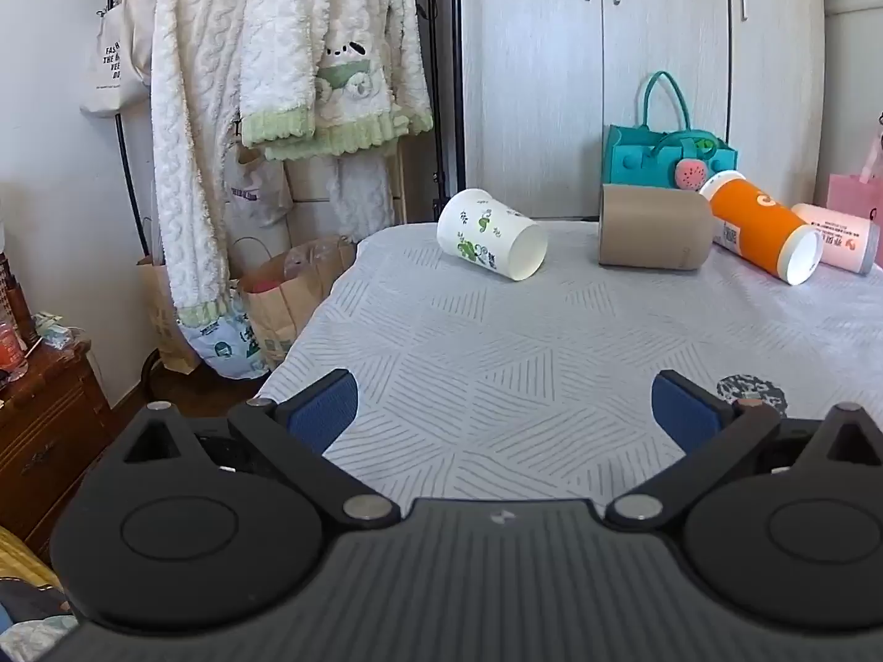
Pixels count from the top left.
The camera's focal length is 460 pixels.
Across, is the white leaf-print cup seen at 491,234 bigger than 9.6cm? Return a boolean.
false
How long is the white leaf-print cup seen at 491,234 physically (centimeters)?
10.2cm.
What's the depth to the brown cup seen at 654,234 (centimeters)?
Maybe 39.2cm.
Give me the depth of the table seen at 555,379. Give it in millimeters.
Approximately 274mm.
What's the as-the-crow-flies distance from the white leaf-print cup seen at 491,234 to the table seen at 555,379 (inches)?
Just about 6.1in.
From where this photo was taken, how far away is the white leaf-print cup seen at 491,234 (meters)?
0.388m.
